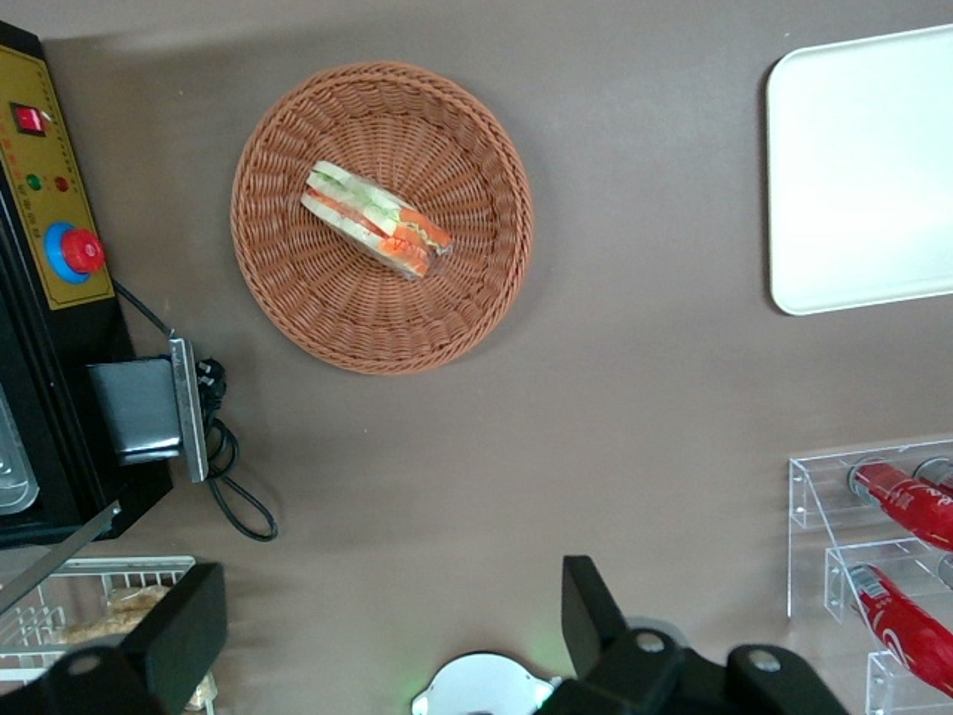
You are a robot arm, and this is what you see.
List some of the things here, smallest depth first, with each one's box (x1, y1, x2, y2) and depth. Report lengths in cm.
packaged bread: [301, 161, 451, 279], 49.4 cm
round wicker basket: [231, 63, 533, 374], 57.3 cm
white rectangular tray: [767, 25, 953, 314], 58.6 cm
packaged bread: [49, 611, 149, 645], 68.8 cm
clear acrylic rack: [788, 438, 953, 715], 70.1 cm
packaged bread: [107, 584, 170, 614], 70.8 cm
white wire basket: [0, 557, 195, 694], 72.6 cm

